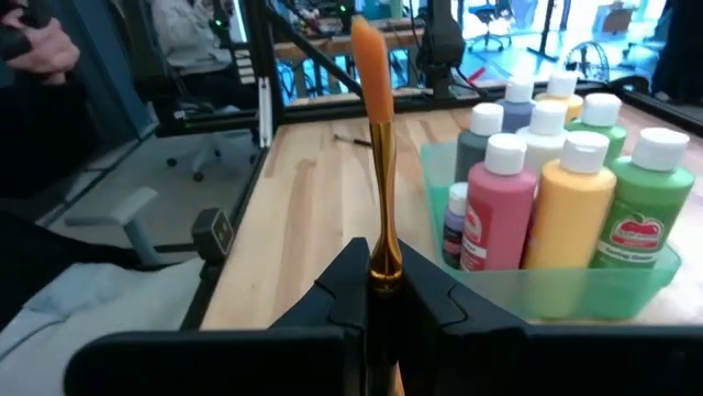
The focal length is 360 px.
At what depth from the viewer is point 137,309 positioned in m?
0.461

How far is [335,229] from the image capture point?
1.516ft

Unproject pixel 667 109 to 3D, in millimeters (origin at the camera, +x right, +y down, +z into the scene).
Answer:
(572, -153, 637)

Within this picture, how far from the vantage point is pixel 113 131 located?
2917 millimetres

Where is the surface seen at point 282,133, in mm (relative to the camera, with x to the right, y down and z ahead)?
(-142, -129, 756)

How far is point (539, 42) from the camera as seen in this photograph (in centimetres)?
441.4

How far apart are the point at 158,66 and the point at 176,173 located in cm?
204.5

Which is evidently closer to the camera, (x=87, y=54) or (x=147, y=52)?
(x=147, y=52)

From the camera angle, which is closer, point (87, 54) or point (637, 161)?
point (637, 161)

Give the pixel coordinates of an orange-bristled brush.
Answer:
[374, 132]

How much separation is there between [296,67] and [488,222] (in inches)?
65.02

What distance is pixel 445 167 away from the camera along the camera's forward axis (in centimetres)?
50.5

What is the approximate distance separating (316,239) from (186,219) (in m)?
1.804

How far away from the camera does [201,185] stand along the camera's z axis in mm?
2343

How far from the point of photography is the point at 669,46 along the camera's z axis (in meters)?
2.812

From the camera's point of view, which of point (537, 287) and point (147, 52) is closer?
point (537, 287)

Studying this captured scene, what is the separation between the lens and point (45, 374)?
0.441 m

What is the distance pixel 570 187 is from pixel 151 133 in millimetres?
3672
